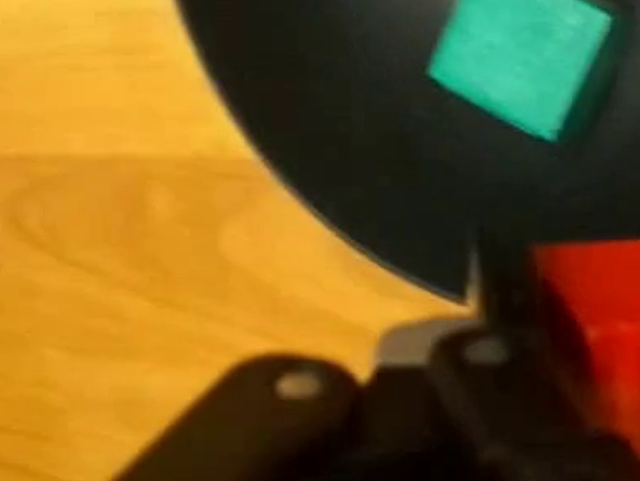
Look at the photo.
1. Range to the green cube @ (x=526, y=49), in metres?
Looks like 0.279 metres.
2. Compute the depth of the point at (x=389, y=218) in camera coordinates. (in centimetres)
Looks like 28.8 centimetres.
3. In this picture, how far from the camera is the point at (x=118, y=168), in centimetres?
Looks like 42.0 centimetres.
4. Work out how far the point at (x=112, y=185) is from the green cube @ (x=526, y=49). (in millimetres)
Close to 190 millimetres.
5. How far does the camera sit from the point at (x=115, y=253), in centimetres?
Roughly 43.8 centimetres.
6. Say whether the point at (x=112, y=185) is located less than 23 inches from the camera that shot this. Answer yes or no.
yes
